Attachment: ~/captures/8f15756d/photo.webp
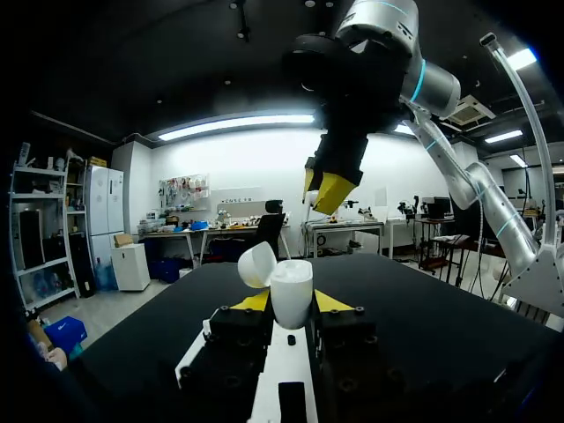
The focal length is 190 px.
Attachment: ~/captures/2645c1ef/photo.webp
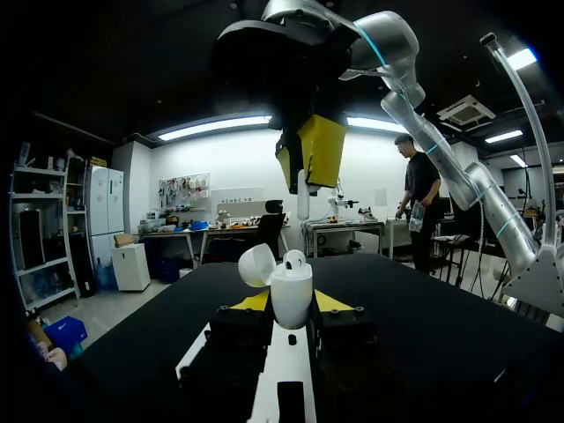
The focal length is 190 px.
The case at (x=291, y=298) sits 0.1 m from the camera.
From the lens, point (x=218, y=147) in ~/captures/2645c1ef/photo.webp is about 3.0 m away.
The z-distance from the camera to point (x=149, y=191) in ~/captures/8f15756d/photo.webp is 2.9 m.
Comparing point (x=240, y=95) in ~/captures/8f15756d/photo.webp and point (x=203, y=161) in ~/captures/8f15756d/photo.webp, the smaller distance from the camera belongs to point (x=240, y=95) in ~/captures/8f15756d/photo.webp.
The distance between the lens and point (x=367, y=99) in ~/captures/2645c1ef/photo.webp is 2.7 m.
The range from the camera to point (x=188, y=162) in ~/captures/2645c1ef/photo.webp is 3.0 m.
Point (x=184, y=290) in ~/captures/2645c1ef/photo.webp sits 0.4 m from the camera.
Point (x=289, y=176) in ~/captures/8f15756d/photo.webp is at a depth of 3.1 m.
